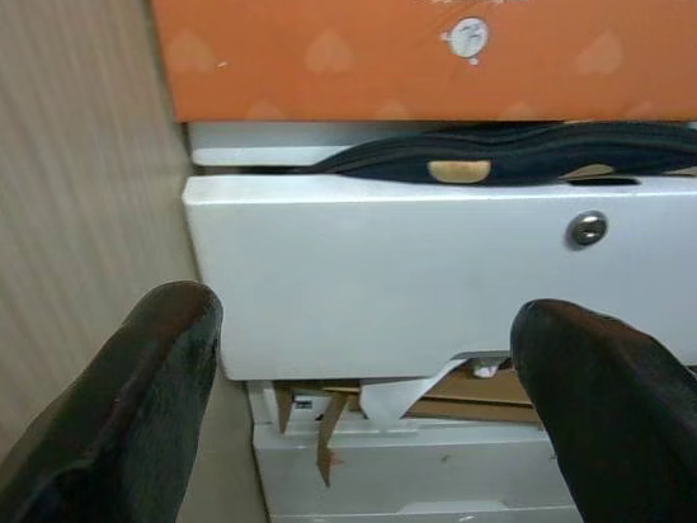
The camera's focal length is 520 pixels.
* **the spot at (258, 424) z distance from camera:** 46 centimetres
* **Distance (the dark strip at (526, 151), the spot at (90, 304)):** 21 centimetres
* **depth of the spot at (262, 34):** 24 centimetres
